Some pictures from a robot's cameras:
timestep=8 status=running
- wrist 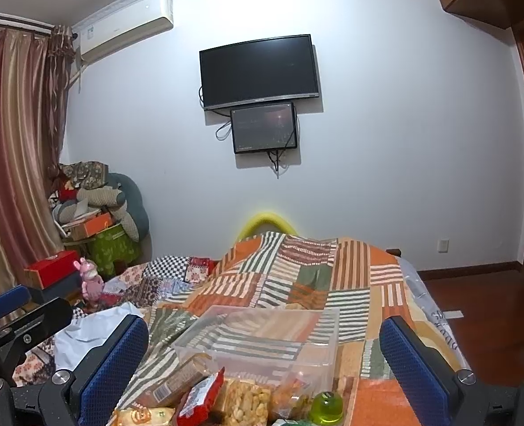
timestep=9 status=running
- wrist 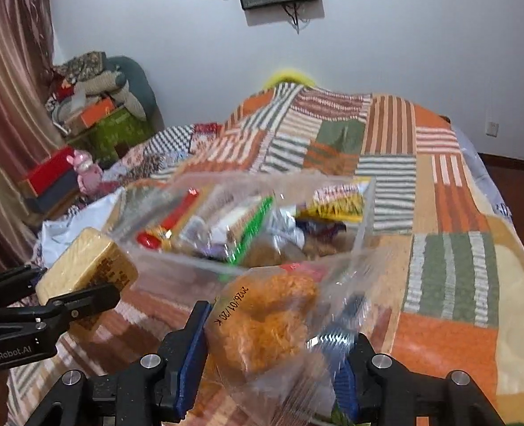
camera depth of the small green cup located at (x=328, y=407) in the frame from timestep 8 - 28 cm
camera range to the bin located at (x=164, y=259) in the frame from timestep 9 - 22 cm
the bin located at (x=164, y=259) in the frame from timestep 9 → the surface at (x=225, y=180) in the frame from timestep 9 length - 14 cm
